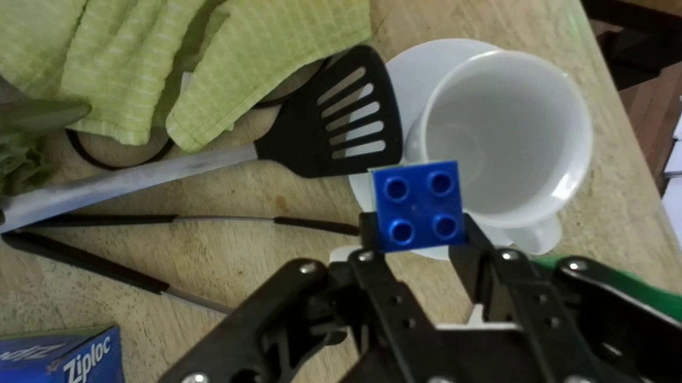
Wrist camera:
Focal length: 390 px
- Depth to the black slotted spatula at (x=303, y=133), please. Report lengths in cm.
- Relative to the camera, the black slotted spatula at (x=303, y=133) sits at a depth of 30.5 cm.
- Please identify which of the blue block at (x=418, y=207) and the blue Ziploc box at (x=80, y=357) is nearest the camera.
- Weighing the blue block at (x=418, y=207) against the blue Ziploc box at (x=80, y=357) for camera distance, the nearer is the blue block.
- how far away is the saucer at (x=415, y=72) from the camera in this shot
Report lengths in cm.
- Along the camera's viewing axis, the saucer at (x=415, y=72) is 30.7 cm out.
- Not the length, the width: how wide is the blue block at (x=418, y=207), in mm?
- From the image, the width of the blue block at (x=418, y=207) is estimated at 33 mm.
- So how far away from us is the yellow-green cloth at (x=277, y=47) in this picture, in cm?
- In camera coordinates, the yellow-green cloth at (x=277, y=47) has a depth of 28.9 cm.
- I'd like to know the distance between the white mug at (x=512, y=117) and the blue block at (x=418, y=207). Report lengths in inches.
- The straight-line distance between the white mug at (x=512, y=117) and the blue block at (x=418, y=207) is 5.9 in.
